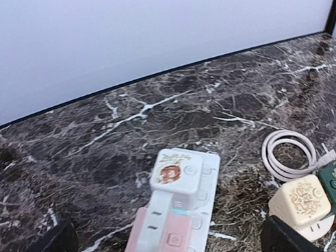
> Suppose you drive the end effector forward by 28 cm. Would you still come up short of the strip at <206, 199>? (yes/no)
no
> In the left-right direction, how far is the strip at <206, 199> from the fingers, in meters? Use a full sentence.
Compared with the fingertips, the strip at <206, 199> sits off to the side by 0.053 m to the right.
